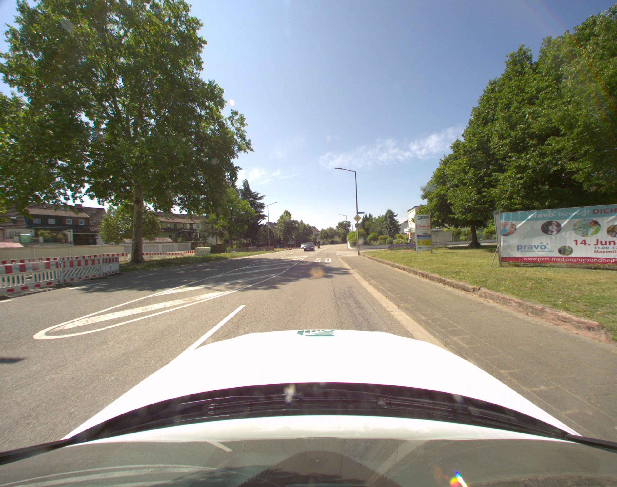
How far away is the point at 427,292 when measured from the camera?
247 inches

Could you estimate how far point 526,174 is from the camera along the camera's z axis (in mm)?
11012

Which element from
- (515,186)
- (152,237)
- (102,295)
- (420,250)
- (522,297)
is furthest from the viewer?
(152,237)

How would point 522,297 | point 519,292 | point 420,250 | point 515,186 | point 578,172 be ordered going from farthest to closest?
point 420,250 → point 515,186 → point 578,172 → point 519,292 → point 522,297

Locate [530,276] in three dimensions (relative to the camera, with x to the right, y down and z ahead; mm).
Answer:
(5893, 925, 6249)

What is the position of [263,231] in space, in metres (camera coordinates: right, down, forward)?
(-12.37, -2.70, 57.97)

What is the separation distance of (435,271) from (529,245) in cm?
329

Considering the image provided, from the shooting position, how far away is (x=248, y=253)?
105 ft

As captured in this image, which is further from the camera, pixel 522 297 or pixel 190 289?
pixel 190 289

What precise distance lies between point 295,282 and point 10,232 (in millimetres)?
57079

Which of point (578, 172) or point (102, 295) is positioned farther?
point (578, 172)

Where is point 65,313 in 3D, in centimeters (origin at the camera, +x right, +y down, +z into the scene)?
(-567, 161, 529)

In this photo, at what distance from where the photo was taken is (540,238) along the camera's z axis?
774 cm

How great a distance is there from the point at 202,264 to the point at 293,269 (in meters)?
10.4

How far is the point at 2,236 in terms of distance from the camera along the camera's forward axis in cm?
3828

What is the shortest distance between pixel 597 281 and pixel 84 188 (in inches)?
1023

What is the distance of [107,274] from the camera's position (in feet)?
39.3

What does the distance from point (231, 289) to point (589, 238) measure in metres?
11.4

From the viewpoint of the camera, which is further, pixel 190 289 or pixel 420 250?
pixel 420 250

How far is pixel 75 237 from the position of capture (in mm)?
49074

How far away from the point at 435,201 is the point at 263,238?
44118 millimetres

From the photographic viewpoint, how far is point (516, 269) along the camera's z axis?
762cm

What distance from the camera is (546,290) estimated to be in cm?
475
